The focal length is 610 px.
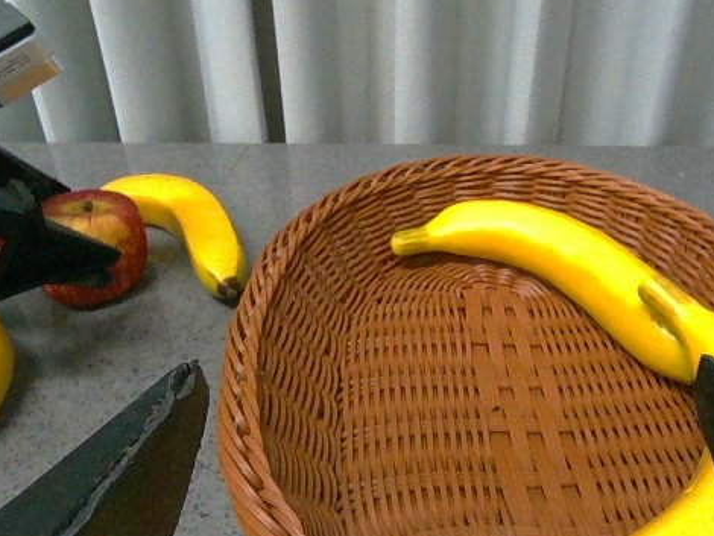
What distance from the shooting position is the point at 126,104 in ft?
2.030

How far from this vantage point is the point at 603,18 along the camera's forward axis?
1.857ft

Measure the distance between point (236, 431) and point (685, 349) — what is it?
0.201 m

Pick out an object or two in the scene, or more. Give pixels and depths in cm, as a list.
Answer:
- basket (234, 368): 24.4 cm

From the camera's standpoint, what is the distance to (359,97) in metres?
0.634

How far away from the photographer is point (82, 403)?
317mm

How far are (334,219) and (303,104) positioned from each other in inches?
11.46

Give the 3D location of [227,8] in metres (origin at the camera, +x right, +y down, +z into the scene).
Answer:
(-0.121, -0.242, 0.556)

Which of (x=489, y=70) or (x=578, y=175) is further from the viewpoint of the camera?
(x=489, y=70)

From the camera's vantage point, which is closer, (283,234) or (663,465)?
(663,465)

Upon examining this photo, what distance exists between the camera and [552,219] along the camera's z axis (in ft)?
1.182

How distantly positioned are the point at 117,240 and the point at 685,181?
46.8 centimetres

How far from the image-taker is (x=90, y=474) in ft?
0.243

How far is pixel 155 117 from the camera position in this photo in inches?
25.06

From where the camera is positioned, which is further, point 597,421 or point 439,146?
point 439,146

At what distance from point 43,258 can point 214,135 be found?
0.357 meters

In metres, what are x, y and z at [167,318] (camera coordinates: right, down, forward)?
(-0.115, 0.030, 0.375)

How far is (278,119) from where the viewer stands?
0.631 meters
